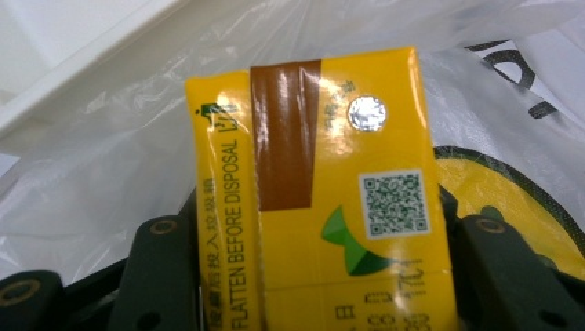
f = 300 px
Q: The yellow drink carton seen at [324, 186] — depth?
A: 2.6 inches
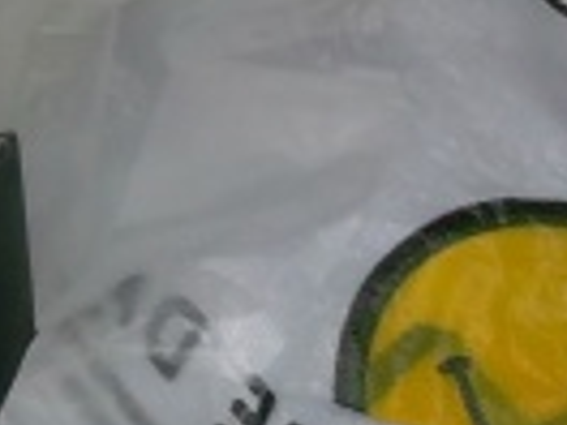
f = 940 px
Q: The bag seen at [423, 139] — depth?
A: 7.8 inches
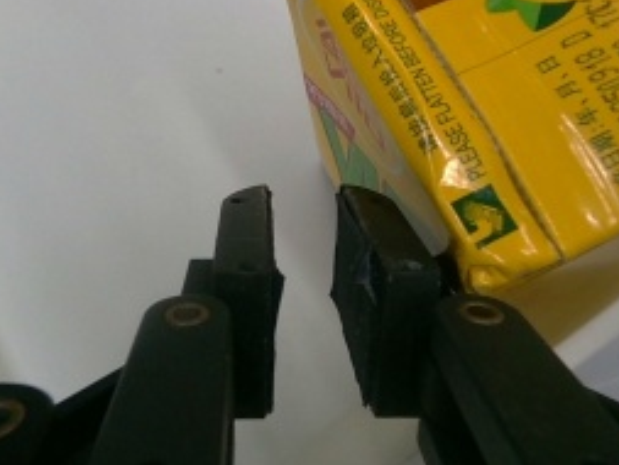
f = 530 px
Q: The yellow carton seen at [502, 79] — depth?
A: 3.5 inches
